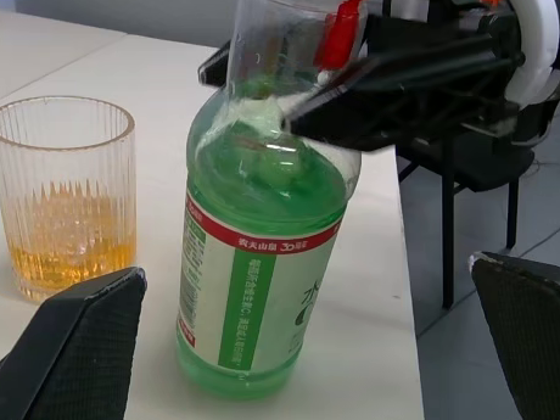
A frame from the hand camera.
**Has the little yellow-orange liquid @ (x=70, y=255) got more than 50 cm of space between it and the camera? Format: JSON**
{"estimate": false}

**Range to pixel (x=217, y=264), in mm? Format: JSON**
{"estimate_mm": 175}

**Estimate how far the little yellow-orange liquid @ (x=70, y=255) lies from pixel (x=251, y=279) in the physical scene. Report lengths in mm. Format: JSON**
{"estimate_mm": 112}

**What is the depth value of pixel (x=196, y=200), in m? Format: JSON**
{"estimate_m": 0.170}

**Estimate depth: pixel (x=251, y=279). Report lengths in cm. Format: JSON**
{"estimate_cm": 17.4}

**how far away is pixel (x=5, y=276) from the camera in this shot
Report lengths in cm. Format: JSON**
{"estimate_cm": 26.8}

